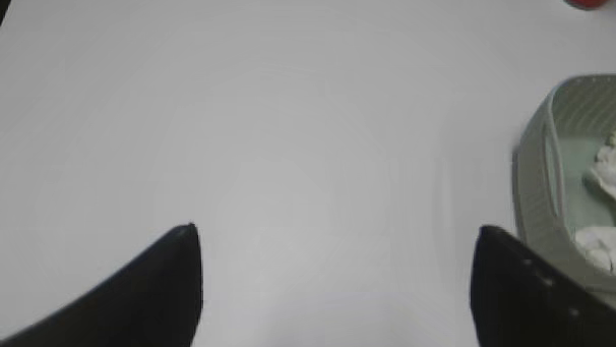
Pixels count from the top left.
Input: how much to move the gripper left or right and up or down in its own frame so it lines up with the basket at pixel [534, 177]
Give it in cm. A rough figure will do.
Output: Right by 15 centimetres; down by 9 centimetres
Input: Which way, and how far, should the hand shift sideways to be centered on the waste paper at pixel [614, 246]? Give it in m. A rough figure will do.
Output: Right by 0.22 metres
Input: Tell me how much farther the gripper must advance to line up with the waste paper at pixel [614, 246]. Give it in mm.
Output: 240 millimetres
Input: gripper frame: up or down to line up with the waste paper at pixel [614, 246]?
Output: Down
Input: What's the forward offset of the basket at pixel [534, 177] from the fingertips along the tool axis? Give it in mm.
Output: 236 millimetres
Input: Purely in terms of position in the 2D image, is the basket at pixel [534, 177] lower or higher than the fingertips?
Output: Higher
